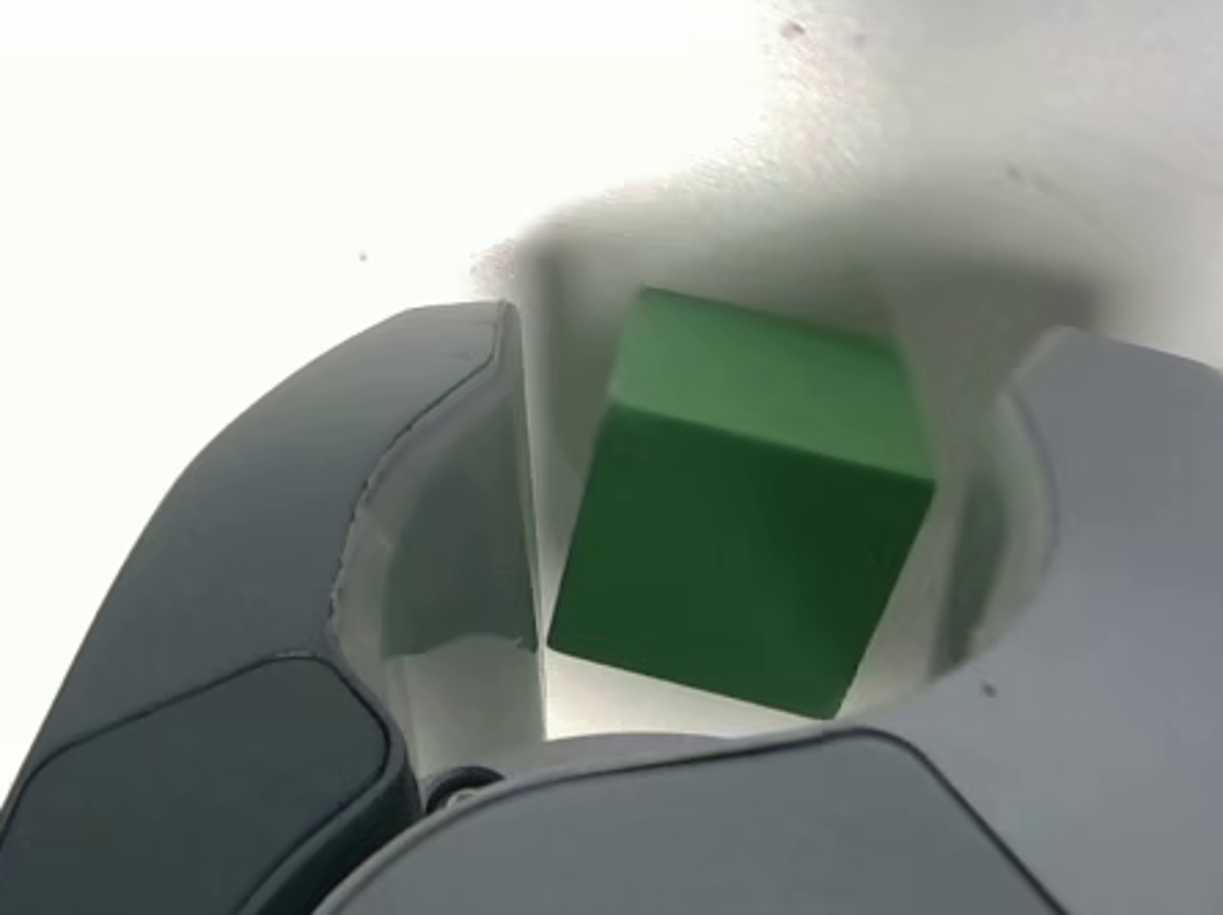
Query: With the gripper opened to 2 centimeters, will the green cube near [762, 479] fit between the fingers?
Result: No.
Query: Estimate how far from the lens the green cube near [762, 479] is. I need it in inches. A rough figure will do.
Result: About 5 inches.
